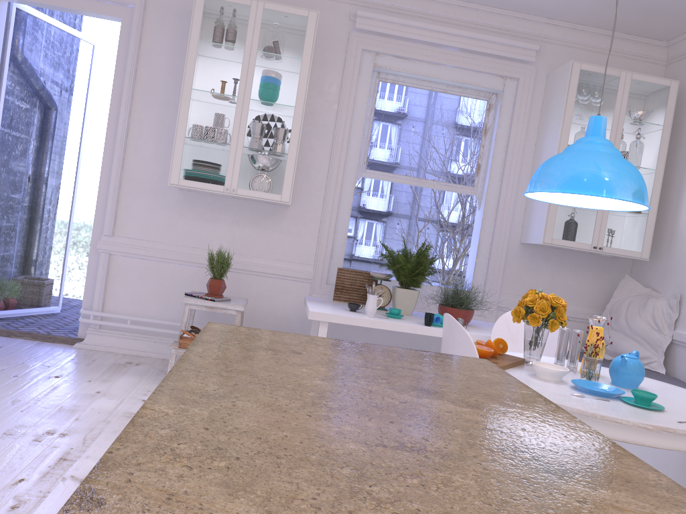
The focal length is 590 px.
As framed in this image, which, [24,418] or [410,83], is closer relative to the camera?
[24,418]

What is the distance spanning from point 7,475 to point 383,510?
87.3 inches

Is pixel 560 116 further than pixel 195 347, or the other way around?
pixel 560 116

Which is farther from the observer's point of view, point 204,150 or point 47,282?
point 47,282

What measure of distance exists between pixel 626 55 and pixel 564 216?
1.48 meters

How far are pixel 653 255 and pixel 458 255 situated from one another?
2.18 metres

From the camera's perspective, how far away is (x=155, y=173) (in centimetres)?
431

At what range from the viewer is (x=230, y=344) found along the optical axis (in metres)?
1.13

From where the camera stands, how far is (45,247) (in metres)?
5.03

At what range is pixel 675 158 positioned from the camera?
4.38m

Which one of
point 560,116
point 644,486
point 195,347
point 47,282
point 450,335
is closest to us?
point 644,486

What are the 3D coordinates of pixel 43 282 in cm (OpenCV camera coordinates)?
(-256, 22, 506)

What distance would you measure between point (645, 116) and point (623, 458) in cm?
410

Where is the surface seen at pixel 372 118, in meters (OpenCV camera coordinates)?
(0.22, -1.07, 4.59)

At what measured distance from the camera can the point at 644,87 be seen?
4.23 metres

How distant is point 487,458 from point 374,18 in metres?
4.10

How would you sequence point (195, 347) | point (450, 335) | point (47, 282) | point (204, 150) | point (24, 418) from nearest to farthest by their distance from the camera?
1. point (195, 347)
2. point (450, 335)
3. point (24, 418)
4. point (204, 150)
5. point (47, 282)

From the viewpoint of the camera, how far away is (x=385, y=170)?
4.63 meters

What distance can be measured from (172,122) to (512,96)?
101 inches

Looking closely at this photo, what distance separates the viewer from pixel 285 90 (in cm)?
398

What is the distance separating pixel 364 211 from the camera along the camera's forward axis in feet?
25.7

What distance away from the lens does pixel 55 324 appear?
490cm

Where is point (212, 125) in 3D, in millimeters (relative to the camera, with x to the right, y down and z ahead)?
(-870, -874, 3945)
